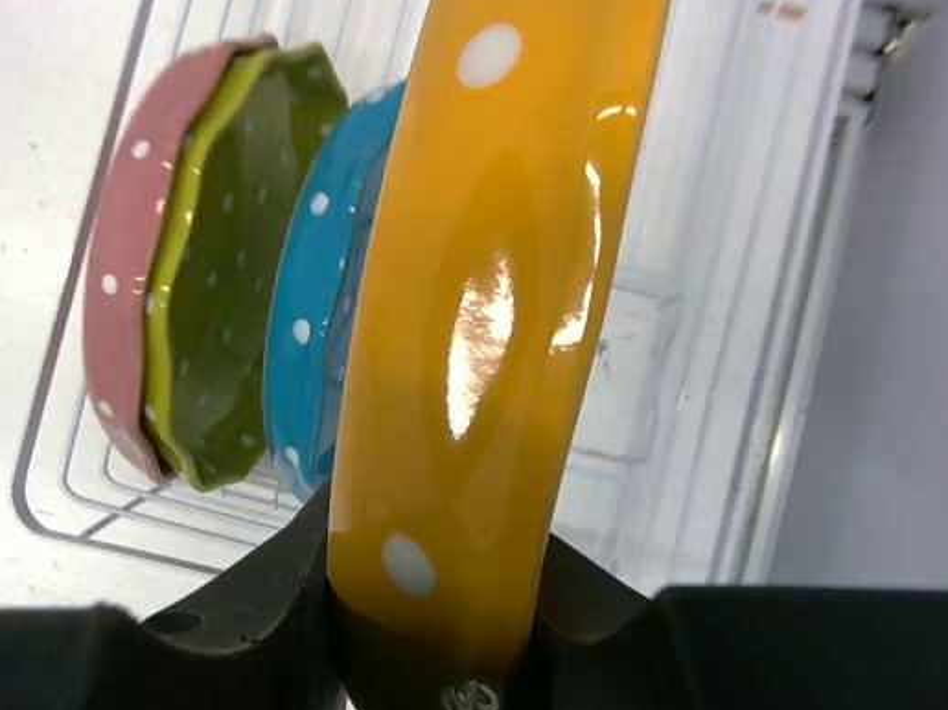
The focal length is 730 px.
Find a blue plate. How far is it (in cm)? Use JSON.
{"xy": [310, 328], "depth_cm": 23.6}
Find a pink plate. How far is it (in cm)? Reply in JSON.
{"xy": [138, 181], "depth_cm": 22.8}
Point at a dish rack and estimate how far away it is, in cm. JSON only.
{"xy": [670, 486], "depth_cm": 42.4}
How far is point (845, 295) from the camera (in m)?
0.45
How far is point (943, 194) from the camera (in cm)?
39.5
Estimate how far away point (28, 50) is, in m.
0.43
